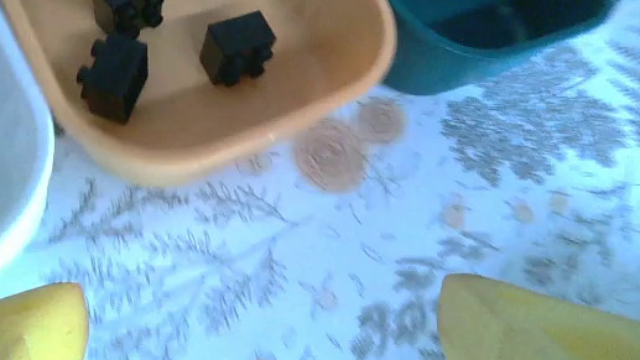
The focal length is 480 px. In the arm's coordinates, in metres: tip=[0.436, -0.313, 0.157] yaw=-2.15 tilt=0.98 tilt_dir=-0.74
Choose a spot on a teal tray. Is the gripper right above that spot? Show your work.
Teal tray: at (546, 15)
Where the gripper would land: (189, 353)
Offset right in the picture: about 0.223 m
Offset up in the picture: about 0.203 m
Picture right, in the arm's axes = (cos(yaw), sin(yaw)) = (cos(-2.15), sin(-2.15)) = (-0.547, -0.837)
Picture up, in the arm's axes = (-sin(yaw), cos(yaw)) = (0.837, -0.547)
Move = offset right * picture right + offset up * picture up = 0.223 * (-0.547, -0.837) + 0.203 * (0.837, -0.547) = (0.048, -0.298) m
Target = tip + move = (0.436, -0.313) + (0.048, -0.298) = (0.484, -0.611) m
Distance to move = sqrt(0.048^2 + (-0.298)^2) = 0.302 m
Lined up (within 0.02 m)? 0.302 >= 0.02, so no
